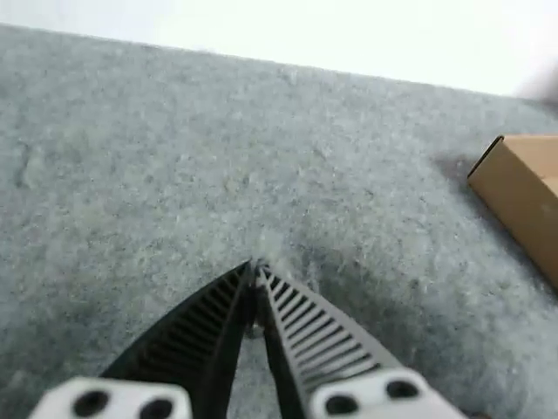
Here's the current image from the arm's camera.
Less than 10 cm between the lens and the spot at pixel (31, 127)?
no
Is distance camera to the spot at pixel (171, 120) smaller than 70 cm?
yes
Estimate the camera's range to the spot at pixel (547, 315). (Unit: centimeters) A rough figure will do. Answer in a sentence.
The distance between the lens and the spot at pixel (547, 315) is 26 cm.
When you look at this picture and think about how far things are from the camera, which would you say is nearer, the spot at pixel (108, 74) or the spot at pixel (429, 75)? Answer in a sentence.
Depth-wise, of the spot at pixel (108, 74) and the spot at pixel (429, 75), the nearer is the spot at pixel (108, 74).
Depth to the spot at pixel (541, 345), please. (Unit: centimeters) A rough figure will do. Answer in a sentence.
The picture puts the spot at pixel (541, 345) at a depth of 24 cm.
